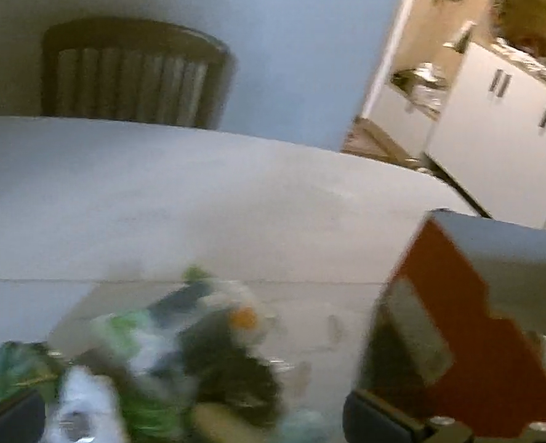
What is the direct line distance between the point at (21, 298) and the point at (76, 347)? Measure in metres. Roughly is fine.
Approximately 0.06 m.
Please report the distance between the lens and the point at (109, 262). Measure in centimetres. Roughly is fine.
Around 37 cm.
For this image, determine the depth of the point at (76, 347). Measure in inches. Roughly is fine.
It's about 11 in away.
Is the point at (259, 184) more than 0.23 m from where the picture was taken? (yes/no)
Yes
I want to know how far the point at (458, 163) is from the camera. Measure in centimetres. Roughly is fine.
It's about 257 cm away.
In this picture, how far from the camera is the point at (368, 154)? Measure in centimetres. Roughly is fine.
Somewhere near 295 cm.
